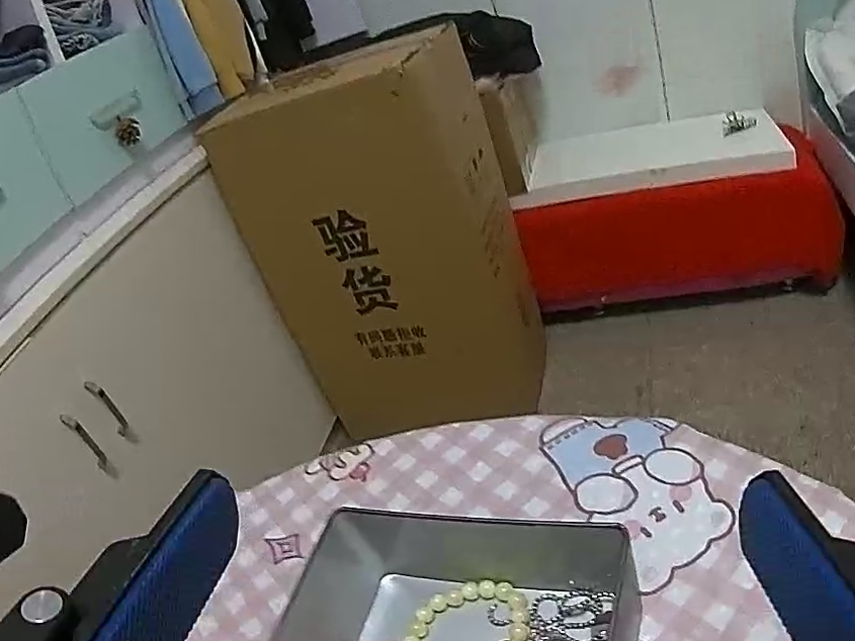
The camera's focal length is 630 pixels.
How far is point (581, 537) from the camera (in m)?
0.248
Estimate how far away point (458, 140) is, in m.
1.075
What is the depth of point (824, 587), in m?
0.075
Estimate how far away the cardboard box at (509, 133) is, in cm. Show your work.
Physical size ≈ 27.7 cm
Opposite edges: (506, 77), (514, 195)
Size in the image = √((514 − 506)² + (195 − 77)²) = 118 px
Depth = focal length × physical size / size in the image = 630 × 27.7 / 118 = 147.9 cm
